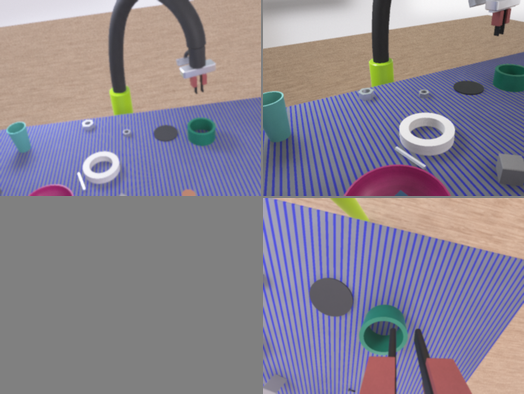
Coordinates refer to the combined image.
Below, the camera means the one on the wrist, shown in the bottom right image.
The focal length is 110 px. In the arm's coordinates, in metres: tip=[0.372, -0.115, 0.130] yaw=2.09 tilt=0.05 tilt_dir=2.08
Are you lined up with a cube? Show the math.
Cube: at (273, 384)
Where the gripper would land: (397, 290)
Error right in the picture ≈ -0.329 m
Error up in the picture ≈ -0.263 m
Picture right, in the arm's axes = (cos(yaw), sin(yaw)) = (cos(2.09), sin(2.09)) = (-0.496, 0.868)
Picture up, in the arm's axes = (-sin(yaw), cos(yaw)) = (-0.868, -0.496)
Move = error right · picture right + error up · picture up = -0.329 · (-0.496, 0.868) + (-0.263) · (-0.868, -0.496) = (0.391, -0.155) m
Goal = tip + move = (0.372, -0.115) + (0.391, -0.155) = (0.763, -0.270) m
Length of the move = √(0.391² + (-0.155)²) = 0.421 m
Lined up (within 0.02 m)? 0.421 ≥ 0.02, so no
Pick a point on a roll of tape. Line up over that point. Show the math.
Roll of tape: at (379, 340)
Where the gripper would land: (397, 290)
Error right in the picture ≈ -0.038 m
Error up in the picture ≈ -0.115 m
Picture right, in the arm's axes = (cos(yaw), sin(yaw)) = (cos(2.09), sin(2.09)) = (-0.496, 0.868)
Picture up, in the arm's axes = (-sin(yaw), cos(yaw)) = (-0.868, -0.496)
Move = error right · picture right + error up · picture up = -0.038 · (-0.496, 0.868) + (-0.115) · (-0.868, -0.496) = (0.119, 0.024) m
Goal = tip + move = (0.372, -0.115) + (0.119, 0.024) = (0.491, -0.091) m
Length of the move = √(0.119² + 0.024²) = 0.121 m
Lined up to begin with (within 0.02 m)? 0.121 ≥ 0.02, so no
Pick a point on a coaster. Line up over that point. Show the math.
Coaster: at (331, 297)
Where the gripper would land: (397, 290)
Error right in the picture ≈ -0.133 m
Error up in the picture ≈ -0.014 m
Picture right, in the arm's axes = (cos(yaw), sin(yaw)) = (cos(2.09), sin(2.09)) = (-0.496, 0.868)
Picture up, in the arm's axes = (-sin(yaw), cos(yaw)) = (-0.868, -0.496)
Move = error right · picture right + error up · picture up = -0.133 · (-0.496, 0.868) + (-0.014) · (-0.868, -0.496) = (0.078, -0.108) m
Goal = tip + move = (0.372, -0.115) + (0.078, -0.108) = (0.450, -0.223) m
Length of the move = √(0.078² + (-0.108)²) = 0.133 m
Lined up to begin with (within 0.02 m)? 0.133 ≥ 0.02, so no
